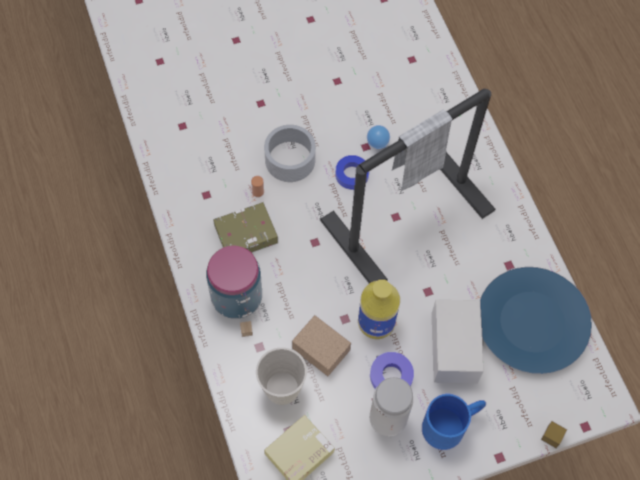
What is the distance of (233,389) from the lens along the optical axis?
169.4cm

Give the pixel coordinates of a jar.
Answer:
[234, 282]

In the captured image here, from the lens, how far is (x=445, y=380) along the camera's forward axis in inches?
66.59

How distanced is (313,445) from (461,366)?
0.866 ft

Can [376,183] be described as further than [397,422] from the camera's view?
Yes

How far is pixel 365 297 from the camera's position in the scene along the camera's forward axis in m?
1.649

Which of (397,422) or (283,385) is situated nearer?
(397,422)

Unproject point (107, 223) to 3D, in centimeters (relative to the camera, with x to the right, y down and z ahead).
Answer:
(-56.5, -4.4, 277.9)

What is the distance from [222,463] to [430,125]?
124.5 cm

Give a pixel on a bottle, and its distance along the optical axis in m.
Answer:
(378, 309), 1.638 m

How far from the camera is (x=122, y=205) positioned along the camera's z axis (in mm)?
2803

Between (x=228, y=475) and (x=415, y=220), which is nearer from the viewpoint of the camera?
(x=415, y=220)

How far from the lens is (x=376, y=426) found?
5.373 ft

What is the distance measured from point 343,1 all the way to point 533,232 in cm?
59.5

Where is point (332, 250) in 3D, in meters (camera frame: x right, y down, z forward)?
(0.022, 0.018, 1.803)

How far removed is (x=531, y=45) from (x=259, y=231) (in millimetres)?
1556

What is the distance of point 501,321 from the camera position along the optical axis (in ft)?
5.732

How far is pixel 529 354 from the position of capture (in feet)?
5.644

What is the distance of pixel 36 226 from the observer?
2772 mm
